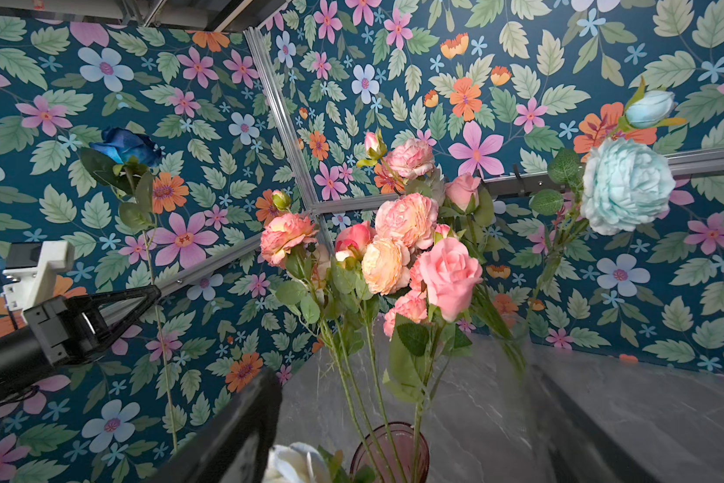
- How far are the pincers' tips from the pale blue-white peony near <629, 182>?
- 24.8cm
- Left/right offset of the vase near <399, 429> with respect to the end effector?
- 0.9cm to the right
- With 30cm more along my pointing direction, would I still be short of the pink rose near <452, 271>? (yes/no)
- no
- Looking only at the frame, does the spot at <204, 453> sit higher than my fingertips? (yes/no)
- no
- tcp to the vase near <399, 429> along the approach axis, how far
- 16.7cm
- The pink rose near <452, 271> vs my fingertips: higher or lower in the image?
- higher
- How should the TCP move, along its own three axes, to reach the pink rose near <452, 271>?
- 4.8cm to the right, then 5.6cm down, then 13.1cm forward
